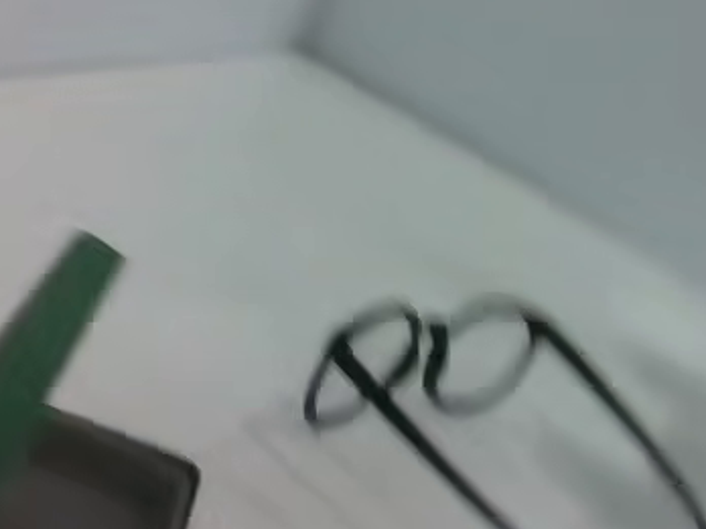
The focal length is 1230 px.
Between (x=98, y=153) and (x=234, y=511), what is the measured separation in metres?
0.27

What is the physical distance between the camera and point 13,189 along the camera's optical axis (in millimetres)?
561

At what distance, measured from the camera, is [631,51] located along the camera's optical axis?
0.86m

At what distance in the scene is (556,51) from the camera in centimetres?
88.5

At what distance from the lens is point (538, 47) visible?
35.04 inches

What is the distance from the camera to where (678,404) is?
2.208ft

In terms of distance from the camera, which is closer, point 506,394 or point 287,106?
point 506,394

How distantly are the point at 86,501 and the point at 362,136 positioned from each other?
501 millimetres

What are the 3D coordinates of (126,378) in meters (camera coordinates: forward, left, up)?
(0.468, 0.084, -0.042)

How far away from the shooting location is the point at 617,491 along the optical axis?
55.5 cm

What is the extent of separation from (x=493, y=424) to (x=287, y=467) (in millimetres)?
133

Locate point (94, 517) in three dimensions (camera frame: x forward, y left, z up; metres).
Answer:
(0.382, 0.078, -0.077)

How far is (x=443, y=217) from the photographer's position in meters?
0.78

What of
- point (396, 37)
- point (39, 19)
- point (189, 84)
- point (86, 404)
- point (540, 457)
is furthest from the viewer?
point (396, 37)

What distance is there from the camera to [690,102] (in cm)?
85.5

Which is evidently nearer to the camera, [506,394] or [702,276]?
[506,394]

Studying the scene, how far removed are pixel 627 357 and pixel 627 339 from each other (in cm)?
2.8

